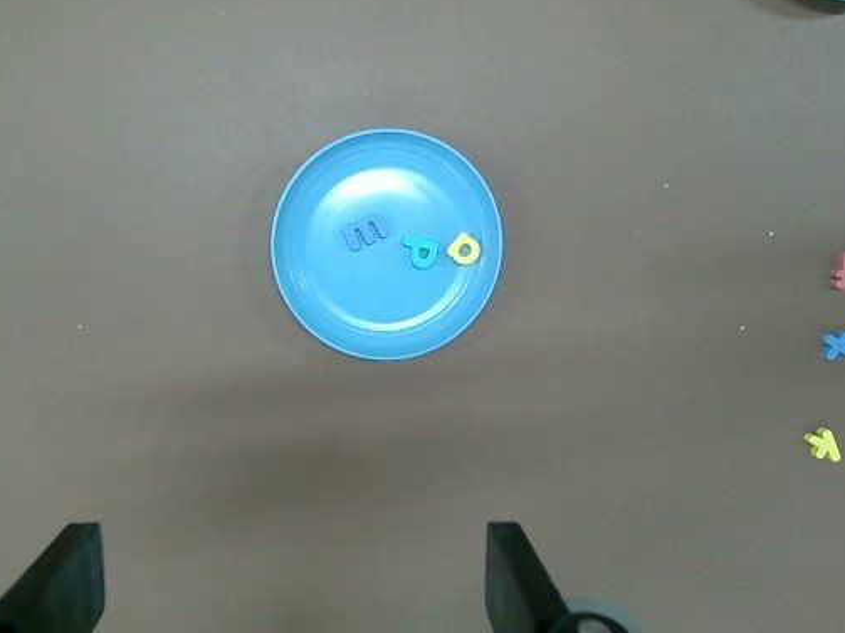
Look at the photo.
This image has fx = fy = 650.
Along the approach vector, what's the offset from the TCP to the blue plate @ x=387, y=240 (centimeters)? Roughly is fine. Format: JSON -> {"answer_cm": 42}
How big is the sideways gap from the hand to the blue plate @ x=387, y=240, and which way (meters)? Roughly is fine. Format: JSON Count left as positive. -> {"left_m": -0.05}
